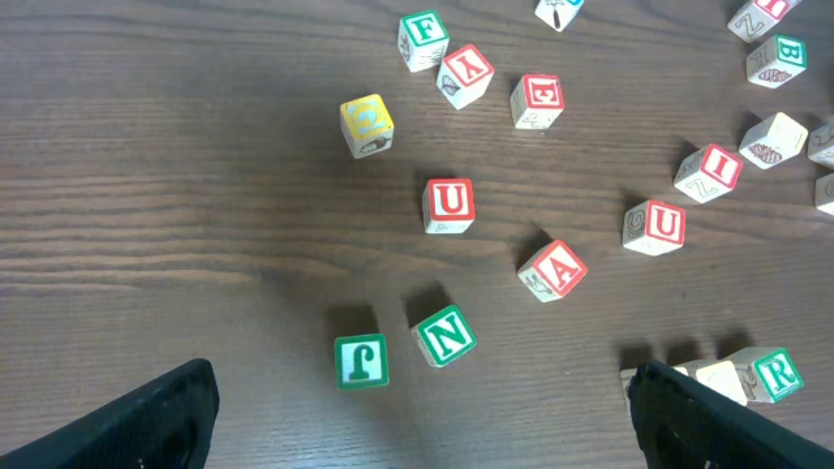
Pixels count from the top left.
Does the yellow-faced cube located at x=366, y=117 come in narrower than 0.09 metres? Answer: yes
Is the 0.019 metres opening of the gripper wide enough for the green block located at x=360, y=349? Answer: no
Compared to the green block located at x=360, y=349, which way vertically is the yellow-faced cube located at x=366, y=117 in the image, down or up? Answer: up
